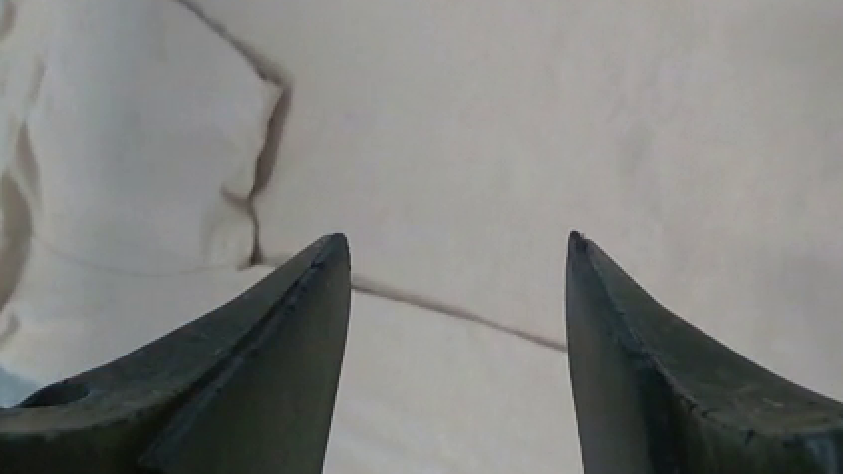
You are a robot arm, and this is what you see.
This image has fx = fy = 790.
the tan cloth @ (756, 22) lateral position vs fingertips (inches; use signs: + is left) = -3.7
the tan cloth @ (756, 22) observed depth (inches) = 10.1
